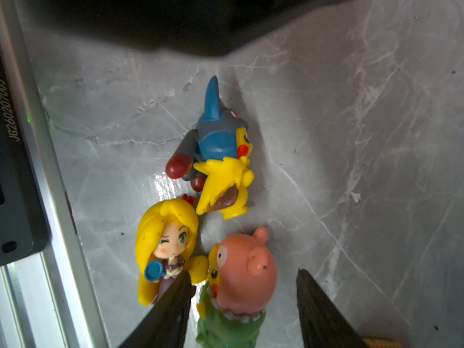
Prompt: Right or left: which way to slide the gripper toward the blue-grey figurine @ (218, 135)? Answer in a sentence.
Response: Compared with the jaws, the blue-grey figurine @ (218, 135) is off to the left.

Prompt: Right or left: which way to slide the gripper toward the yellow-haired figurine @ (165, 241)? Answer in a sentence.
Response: Compared with the jaws, the yellow-haired figurine @ (165, 241) is off to the left.

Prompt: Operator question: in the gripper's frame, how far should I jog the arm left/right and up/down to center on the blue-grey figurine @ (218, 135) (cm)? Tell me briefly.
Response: Shift 1.2 cm to the left and 5.5 cm up.

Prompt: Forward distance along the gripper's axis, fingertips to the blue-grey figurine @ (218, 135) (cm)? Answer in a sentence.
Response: The gripper's remaining advance to be level with the blue-grey figurine @ (218, 135) is 3.9 cm.

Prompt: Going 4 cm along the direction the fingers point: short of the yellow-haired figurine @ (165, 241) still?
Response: No

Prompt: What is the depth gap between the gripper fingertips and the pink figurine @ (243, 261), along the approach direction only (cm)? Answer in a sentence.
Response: Counting only the direction the gripper points, the pink figurine @ (243, 261) is ahead of the jaw tips by 0.8 cm.

